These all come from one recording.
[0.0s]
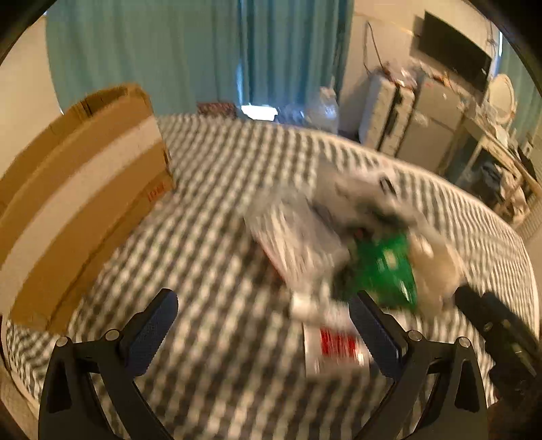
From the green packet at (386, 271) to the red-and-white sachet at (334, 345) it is 0.08 meters.
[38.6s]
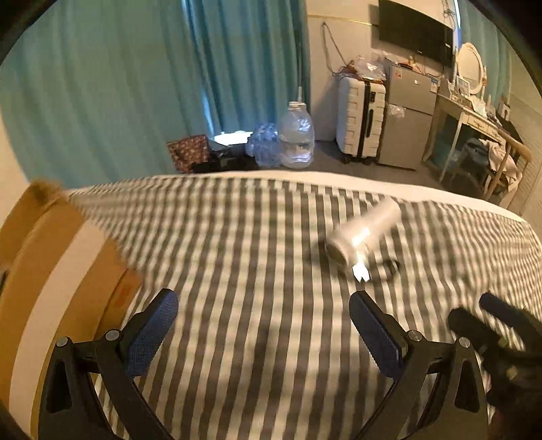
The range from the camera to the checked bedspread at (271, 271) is 0.21 meters.
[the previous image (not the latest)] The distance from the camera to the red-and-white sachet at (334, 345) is 0.15 meters.
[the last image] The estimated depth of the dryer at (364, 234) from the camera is 0.18 meters.
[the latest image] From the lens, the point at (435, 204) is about 0.21 meters away.
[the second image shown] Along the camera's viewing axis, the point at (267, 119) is 1.69 meters out.
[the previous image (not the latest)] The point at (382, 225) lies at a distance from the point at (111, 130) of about 0.27 meters.
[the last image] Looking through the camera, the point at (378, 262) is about 0.20 meters away.
